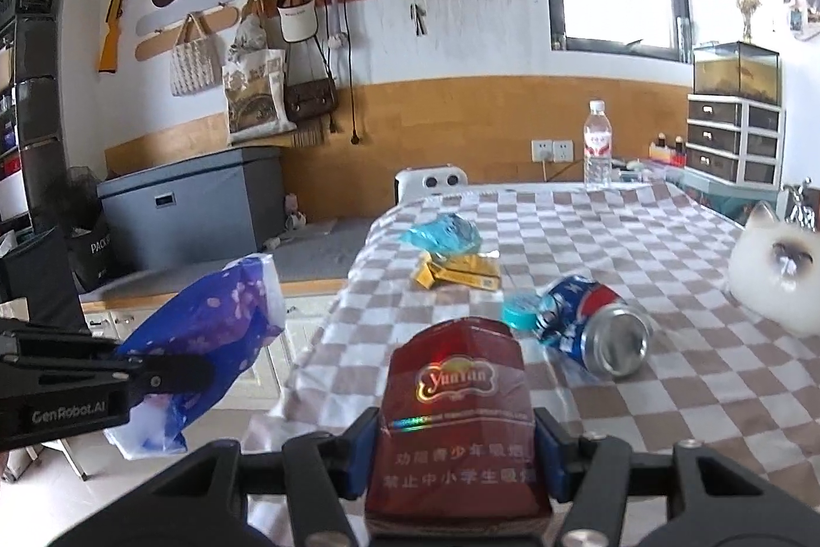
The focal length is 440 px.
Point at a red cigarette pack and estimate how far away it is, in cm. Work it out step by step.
Location: (459, 424)
Edges: (379, 422), (534, 423)
Span in the image = √((534 - 379)² + (423 - 422)²) = 155 px
Actual span ≈ 4.5 cm
Distance = focal length × actual span / span in the image = 440 × 4.5 / 155 = 12.8 cm
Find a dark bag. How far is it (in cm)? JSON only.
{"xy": [95, 250], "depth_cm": 123.5}
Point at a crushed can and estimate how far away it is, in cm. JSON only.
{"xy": [592, 332], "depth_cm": 31.6}
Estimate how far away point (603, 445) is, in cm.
9.2
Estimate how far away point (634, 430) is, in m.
0.28
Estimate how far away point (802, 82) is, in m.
0.90
